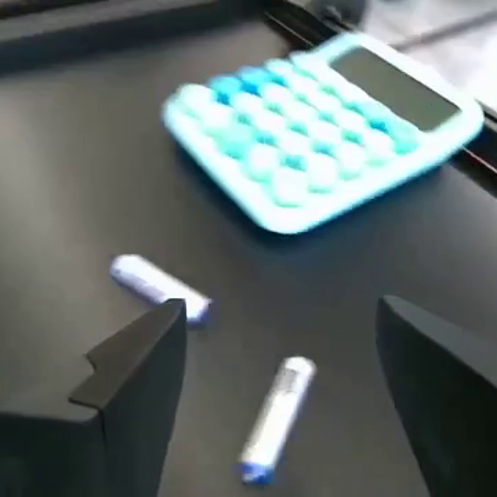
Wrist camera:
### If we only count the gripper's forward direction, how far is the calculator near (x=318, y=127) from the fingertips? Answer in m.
0.157 metres

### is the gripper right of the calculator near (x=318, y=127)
No

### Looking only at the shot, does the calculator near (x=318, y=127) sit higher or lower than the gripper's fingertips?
Higher

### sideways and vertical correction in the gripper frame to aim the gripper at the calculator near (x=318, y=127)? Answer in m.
Right 0.032 metres, up 0.032 metres

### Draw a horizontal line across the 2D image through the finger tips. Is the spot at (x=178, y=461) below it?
Yes

